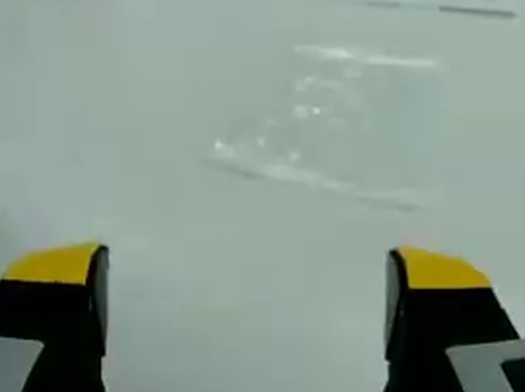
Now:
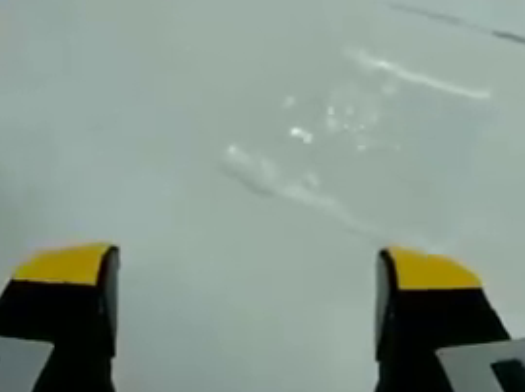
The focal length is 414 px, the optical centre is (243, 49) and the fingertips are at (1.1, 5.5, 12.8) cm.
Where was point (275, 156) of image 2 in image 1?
[253, 144]
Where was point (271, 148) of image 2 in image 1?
[248, 138]
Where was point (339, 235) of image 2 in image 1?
[323, 202]
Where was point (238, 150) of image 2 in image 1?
[221, 144]
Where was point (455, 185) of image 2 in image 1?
[423, 144]
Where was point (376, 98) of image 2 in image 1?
[338, 83]
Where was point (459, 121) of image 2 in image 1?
[419, 91]
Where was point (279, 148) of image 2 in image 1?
[255, 137]
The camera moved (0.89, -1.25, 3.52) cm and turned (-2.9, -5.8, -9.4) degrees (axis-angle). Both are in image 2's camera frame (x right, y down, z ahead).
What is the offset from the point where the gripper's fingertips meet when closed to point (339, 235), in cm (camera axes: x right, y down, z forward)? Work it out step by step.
Match in image 1: (323, 202)
Lens distortion: too large to triangulate
Depth by eye ≈ 23.3 cm
Right of the camera ≈ 6.0 cm
Down from the camera ≈ 11.6 cm
Offset = (right, down, depth) − fingertips = (6.0, 11.6, 23.3) − (1.1, 5.5, 12.8) = (4.9, 6.1, 10.5) cm
Between the fingers? no
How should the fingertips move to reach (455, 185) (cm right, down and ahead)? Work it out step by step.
Match in image 1: (423, 144)
Lens distortion: too large to triangulate
Depth by eye ≈ 25.8 cm
Right of the camera ≈ 15.3 cm
Down from the camera ≈ 9.8 cm
Offset = (right, down, depth) − fingertips = (15.3, 9.8, 25.8) − (1.1, 5.5, 12.8) = (14.2, 4.3, 13.0) cm
Between the fingers? no
